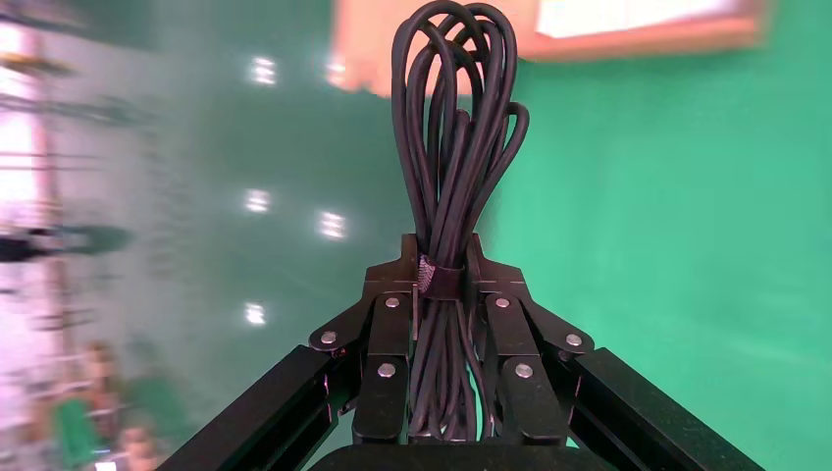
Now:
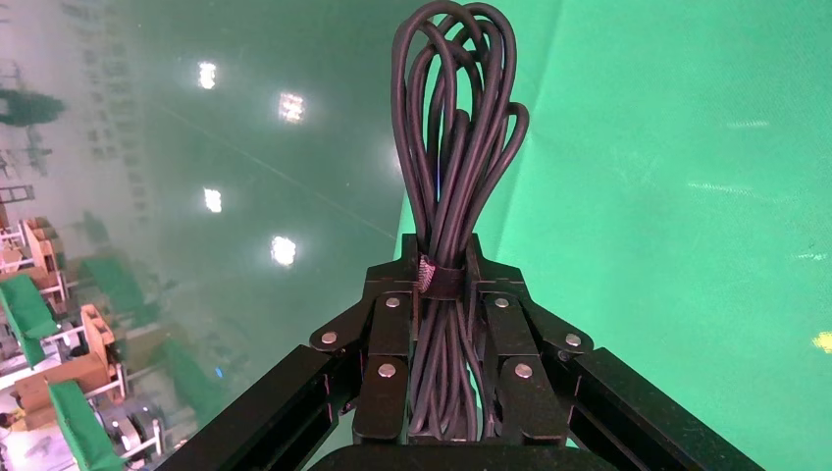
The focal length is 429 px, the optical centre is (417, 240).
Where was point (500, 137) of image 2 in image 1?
on the gripper
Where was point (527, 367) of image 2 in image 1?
on the gripper
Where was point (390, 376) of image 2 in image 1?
on the gripper
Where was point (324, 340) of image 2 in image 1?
on the gripper
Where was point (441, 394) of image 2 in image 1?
moved
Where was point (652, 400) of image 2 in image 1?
on the gripper
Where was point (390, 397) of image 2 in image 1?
on the gripper
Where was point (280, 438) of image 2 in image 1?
on the gripper
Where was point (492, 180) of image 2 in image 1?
on the gripper
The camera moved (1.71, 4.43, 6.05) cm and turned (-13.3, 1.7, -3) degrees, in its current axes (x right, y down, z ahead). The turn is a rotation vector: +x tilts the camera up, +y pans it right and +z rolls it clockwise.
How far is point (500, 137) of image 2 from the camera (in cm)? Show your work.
In image 1: it moves with the camera, so can't triangulate
Estimated depth: about 14.1 cm
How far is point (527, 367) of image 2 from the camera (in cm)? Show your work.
In image 1: it moves with the camera, so can't triangulate
Estimated depth: about 9.5 cm
